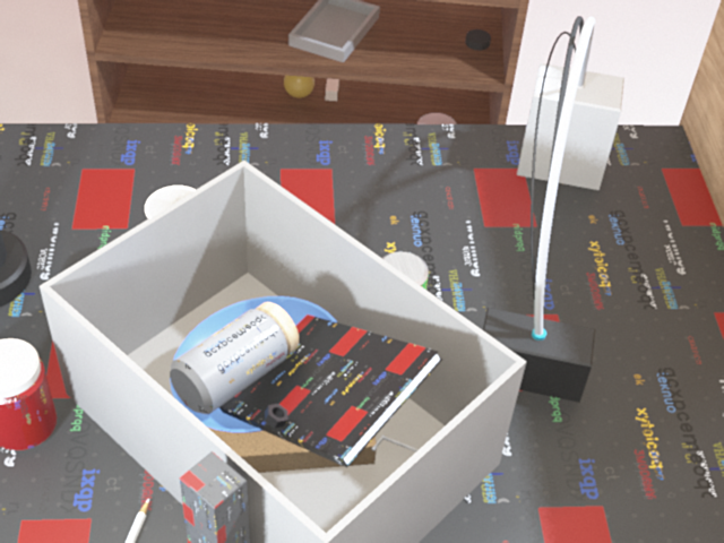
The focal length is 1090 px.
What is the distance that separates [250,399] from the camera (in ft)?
3.465

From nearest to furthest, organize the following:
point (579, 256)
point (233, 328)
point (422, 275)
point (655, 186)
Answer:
point (233, 328), point (422, 275), point (579, 256), point (655, 186)

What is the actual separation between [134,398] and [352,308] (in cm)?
26.1

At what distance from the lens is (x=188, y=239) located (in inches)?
45.42

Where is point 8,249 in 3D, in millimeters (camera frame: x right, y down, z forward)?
(-403, -25, 1241)

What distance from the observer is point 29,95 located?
2680 mm

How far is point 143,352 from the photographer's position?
1191mm

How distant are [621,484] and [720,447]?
12.3 centimetres

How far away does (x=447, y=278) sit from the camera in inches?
50.88

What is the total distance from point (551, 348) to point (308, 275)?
27.1 centimetres

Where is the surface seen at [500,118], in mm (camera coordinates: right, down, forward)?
(280, -310, 2199)

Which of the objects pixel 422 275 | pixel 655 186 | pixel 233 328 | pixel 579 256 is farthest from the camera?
pixel 655 186

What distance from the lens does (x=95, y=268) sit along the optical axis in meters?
1.065

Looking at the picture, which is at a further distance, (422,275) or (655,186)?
(655,186)

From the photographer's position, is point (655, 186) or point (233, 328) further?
point (655, 186)

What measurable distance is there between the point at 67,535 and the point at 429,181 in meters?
0.638

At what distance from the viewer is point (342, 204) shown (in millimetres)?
1370

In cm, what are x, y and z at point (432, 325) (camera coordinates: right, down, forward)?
(6.9, 5.2, 106.1)

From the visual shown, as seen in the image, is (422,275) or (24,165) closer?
(422,275)

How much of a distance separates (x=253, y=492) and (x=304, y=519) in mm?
62

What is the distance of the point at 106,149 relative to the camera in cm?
141.7

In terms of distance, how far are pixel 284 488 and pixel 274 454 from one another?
39 millimetres

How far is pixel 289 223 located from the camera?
1.153 meters
